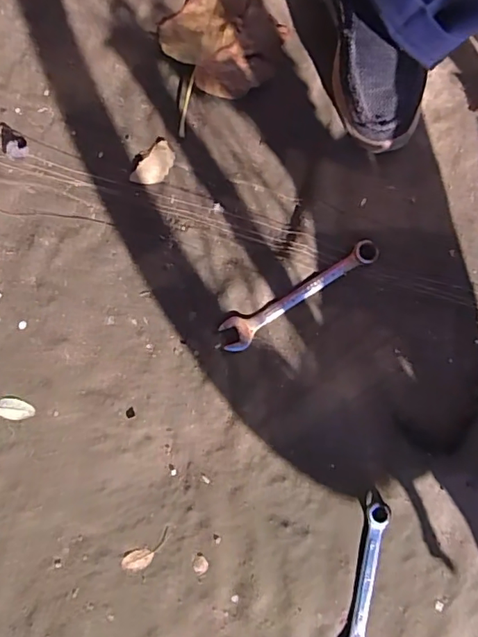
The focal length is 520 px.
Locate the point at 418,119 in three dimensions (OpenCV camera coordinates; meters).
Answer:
(0.203, -0.227, 0.587)

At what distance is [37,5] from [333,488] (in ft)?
2.182

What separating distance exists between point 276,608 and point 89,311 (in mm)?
344

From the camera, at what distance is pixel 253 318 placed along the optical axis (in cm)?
55.8

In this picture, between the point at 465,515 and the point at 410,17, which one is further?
the point at 465,515

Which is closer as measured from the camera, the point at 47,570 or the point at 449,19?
the point at 449,19

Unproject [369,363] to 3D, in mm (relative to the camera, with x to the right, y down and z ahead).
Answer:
(136, 46, 560)

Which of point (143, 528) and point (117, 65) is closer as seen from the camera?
point (143, 528)

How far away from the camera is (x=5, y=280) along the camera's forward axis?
551 mm

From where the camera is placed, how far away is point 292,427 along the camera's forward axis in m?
0.548

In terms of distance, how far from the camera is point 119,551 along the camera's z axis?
20.61 inches

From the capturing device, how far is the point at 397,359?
1.854 feet

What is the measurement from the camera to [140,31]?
61.5 cm

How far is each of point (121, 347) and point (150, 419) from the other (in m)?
0.080

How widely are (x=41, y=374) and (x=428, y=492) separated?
1.335 feet

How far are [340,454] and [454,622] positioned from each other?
18.0cm

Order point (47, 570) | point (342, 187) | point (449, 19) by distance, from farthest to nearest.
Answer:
point (342, 187)
point (47, 570)
point (449, 19)

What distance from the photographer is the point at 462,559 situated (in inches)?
20.83

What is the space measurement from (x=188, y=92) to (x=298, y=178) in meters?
0.163

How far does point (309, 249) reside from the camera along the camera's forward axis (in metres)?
0.562

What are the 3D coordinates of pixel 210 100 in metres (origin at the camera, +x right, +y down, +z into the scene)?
(-0.034, -0.255, 0.592)

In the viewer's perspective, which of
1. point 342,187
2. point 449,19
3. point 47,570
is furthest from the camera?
point 342,187

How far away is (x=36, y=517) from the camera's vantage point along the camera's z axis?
1.712 ft
